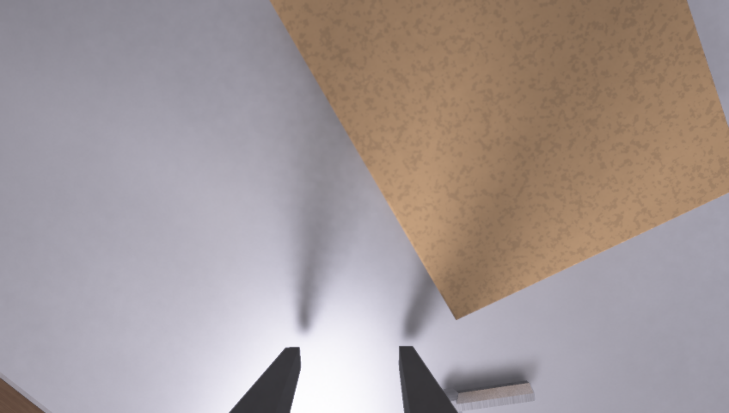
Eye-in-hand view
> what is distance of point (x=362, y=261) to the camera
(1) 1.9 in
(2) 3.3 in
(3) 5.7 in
3
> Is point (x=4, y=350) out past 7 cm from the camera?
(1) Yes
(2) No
1
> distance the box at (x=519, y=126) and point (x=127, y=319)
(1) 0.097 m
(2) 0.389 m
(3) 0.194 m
3
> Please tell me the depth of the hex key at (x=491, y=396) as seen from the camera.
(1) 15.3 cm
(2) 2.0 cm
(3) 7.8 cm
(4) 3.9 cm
1
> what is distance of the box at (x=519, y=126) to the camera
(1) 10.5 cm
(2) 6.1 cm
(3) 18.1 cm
1
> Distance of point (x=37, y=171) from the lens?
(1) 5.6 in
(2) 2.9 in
1
